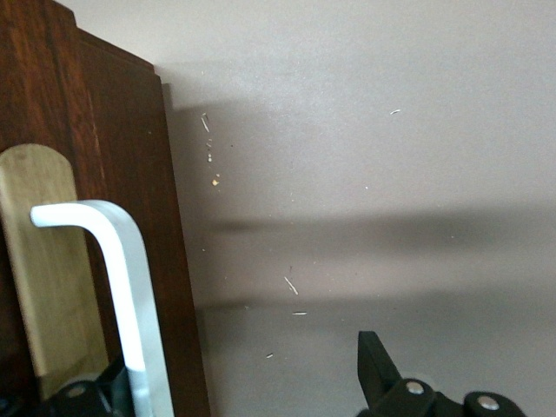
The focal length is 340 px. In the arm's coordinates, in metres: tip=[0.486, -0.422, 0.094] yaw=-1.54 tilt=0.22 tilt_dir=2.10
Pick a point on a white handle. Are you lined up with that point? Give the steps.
White handle: pixel (105, 219)
Going straight down, the gripper lands at: (292, 265)
Gap right in the picture ≈ -0.039 m
Gap up in the picture ≈ 0.069 m
Picture right, in the arm's axes = (cos(yaw), sin(yaw)) = (cos(-1.54), sin(-1.54)) = (0.031, -1.000)
Picture up, in the arm's axes = (-sin(yaw), cos(yaw)) = (1.000, 0.031)
Move = gap right × picture right + gap up × picture up = -0.039 × (0.031, -1.000) + 0.069 × (1.000, 0.031) = (0.068, 0.041) m
Target = tip + move = (0.486, -0.422) + (0.068, 0.041) = (0.554, -0.381) m
Distance to move = √(0.068² + 0.041²) = 0.079 m
Lined up (within 0.02 m)? 0.079 ≥ 0.02, so no
